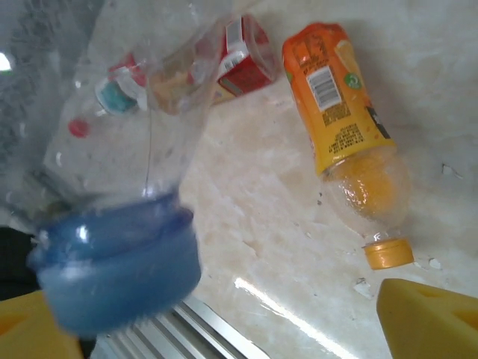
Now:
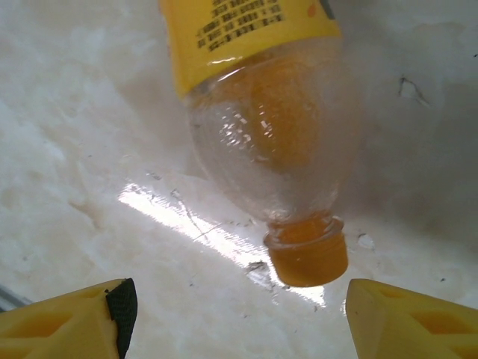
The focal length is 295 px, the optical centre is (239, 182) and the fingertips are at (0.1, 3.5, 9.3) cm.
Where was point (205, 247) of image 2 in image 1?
[325, 268]
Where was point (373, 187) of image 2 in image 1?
[435, 227]
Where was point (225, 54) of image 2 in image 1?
[340, 154]
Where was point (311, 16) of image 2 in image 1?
[376, 138]
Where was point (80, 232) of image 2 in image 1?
[247, 259]
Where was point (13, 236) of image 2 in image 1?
[206, 262]
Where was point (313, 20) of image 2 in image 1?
[378, 140]
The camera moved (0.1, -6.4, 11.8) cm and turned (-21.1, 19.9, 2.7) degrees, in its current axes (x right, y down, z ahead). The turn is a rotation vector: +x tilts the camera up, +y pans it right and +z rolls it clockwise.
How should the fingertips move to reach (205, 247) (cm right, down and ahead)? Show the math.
Match in image 1: (325, 268)
Lens distortion: small
Without the rotation = (325, 268) rotated by (21.1, -19.9, -2.7) degrees = (219, 153)
Parallax in y = 153 − 247 = -94 px
Pixels from centre = 153 − 182 = -29 px
Depth = (focal length × move down − pixels from centre × move ahead) / parallax = (295 × (-6.4) − (-29) × 11.8) / (-94) = (-1888 − (-342.2)) / (-94) = -1545.8 / (-94) = 16.4 cm
Right of the camera = (x − centre x) × depth / focal length = (205 − 239) × 16.4 / 295 = -1.9 cm
Down from the camera = (y − centre y) × depth / focal length = (247 − 182) × 16.4 / 295 = 3.6 cm
From the fingertips = (right, down, depth) − fingertips = (-1.9, 3.6, 16.4) − (0.1, 3.5, 9.3) = (-2.0, 0.1, 7.1) cm
Would closing now pinch that exact spot? no
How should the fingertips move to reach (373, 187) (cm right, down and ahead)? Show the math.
Match in image 1: (435, 227)
Lens distortion: small
Without the rotation = (435, 227) rotated by (21.1, -19.9, -2.7) degrees = (311, 111)
Parallax in y = 111 − 187 = -76 px
Pixels from centre = 111 − 182 = -71 px
Depth = (focal length × move down − pixels from centre × move ahead) / parallax = (295 × (-6.4) − (-71) × 11.8) / (-76) = (-1888 − (-837.8)) / (-76) = -1050.2 / (-76) = 13.8 cm
Right of the camera = (x − centre x) × depth / focal length = (373 − 239) × 13.8 / 295 = 6.3 cm
Down from the camera = (y − centre y) × depth / focal length = (187 − 182) × 13.8 / 295 = 0.2 cm
From the fingertips = (right, down, depth) − fingertips = (6.3, 0.2, 13.8) − (0.1, 3.5, 9.3) = (6.2, -3.3, 4.5) cm
Would closing now pinch that exact spot? no
